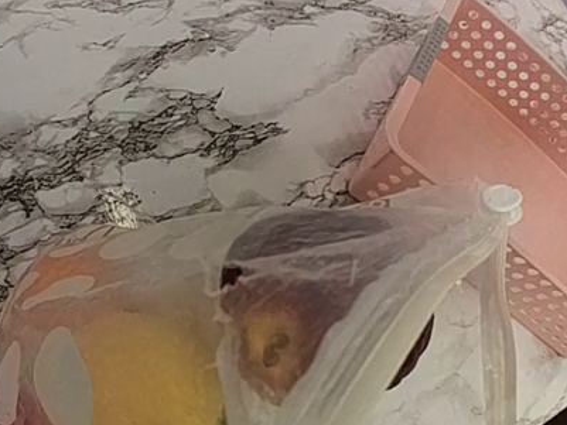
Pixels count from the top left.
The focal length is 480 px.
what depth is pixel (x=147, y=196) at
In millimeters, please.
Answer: Roughly 304 millimeters from the viewpoint.
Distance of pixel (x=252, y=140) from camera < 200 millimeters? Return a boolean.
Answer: false
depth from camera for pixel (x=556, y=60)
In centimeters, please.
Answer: 53.8 centimeters, roughly.
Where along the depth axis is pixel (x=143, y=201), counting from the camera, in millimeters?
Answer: Roughly 302 millimeters.
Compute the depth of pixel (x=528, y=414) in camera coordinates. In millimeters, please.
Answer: 346 millimeters.
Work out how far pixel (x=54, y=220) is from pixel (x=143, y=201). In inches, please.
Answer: About 2.4 inches.
